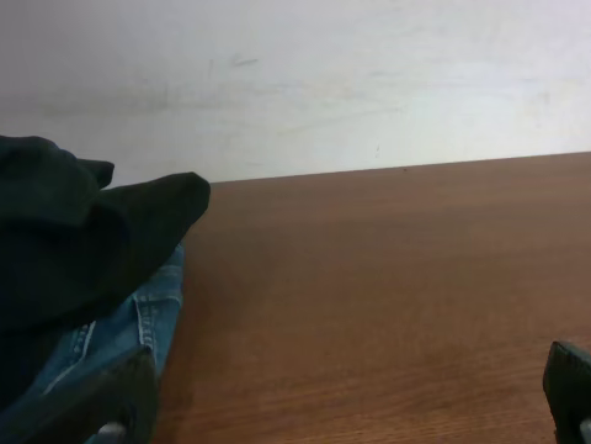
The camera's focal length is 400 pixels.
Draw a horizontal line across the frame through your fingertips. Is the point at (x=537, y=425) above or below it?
In the frame, the point at (x=537, y=425) is below the fingertips.
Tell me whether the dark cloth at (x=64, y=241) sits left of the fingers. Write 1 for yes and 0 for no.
1
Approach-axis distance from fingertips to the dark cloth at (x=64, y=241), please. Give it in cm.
12.8 centimeters or so.
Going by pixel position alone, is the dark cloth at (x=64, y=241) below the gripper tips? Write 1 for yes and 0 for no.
0.
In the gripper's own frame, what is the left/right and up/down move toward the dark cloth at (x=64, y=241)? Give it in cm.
You'd move 16.5 centimeters left and 3.7 centimeters down.
